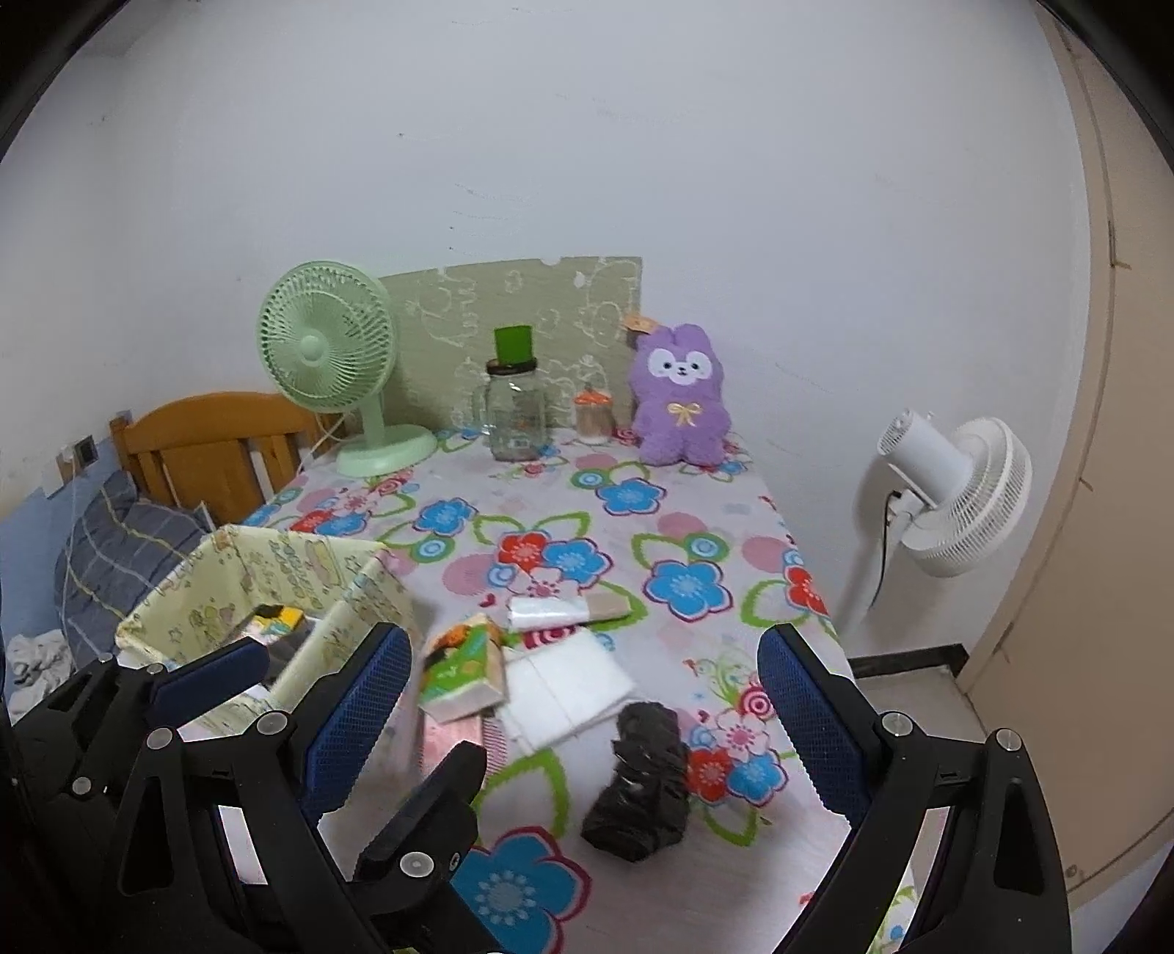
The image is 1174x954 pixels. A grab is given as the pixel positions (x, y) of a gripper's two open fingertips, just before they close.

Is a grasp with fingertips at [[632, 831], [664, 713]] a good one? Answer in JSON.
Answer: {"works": false, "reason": "too_narrow"}

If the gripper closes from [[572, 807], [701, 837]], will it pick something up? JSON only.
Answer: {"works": true}

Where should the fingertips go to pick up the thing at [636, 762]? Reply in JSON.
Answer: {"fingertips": [[591, 768], [707, 789]]}

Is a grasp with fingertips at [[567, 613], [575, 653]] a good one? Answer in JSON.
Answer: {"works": false, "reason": "finger_hits_object"}

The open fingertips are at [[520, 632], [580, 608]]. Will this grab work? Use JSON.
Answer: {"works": false, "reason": "too_narrow"}

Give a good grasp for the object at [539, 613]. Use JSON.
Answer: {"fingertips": [[610, 644], [618, 586]]}

